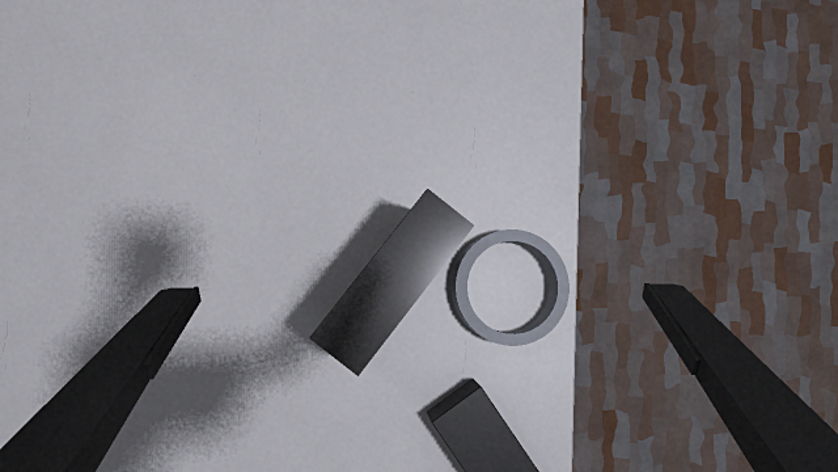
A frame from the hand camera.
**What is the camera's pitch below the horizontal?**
About 83°.

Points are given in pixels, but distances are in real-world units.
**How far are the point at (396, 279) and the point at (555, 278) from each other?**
About 6.6 in.

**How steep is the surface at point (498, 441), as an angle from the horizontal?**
About 0°.

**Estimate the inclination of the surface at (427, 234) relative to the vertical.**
About 90°.

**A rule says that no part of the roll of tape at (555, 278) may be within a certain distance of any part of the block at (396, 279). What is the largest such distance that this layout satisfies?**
About 0.7 in.

